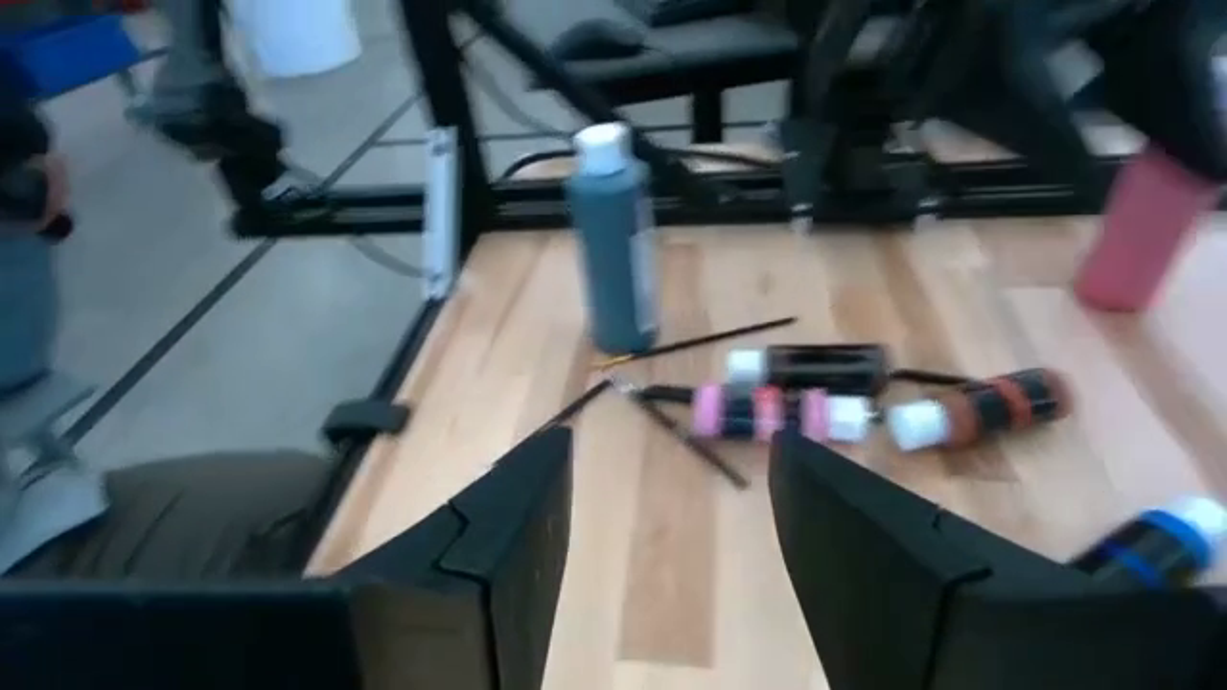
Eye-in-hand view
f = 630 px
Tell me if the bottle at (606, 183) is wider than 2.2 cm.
Yes.
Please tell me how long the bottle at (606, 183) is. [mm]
161 mm.
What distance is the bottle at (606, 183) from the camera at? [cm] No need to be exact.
38 cm.
